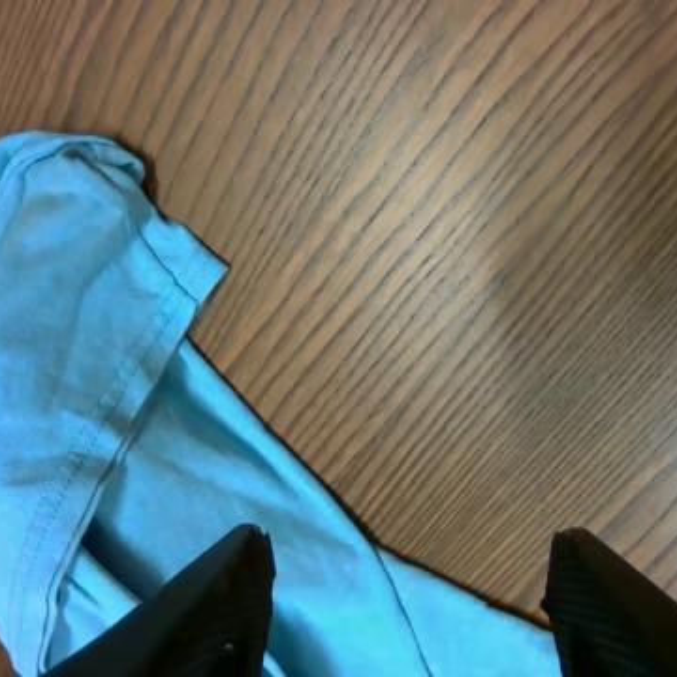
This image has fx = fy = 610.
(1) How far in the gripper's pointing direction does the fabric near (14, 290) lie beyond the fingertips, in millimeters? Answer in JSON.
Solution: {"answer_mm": 141}
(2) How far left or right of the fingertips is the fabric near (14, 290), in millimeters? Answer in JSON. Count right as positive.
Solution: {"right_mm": -149}
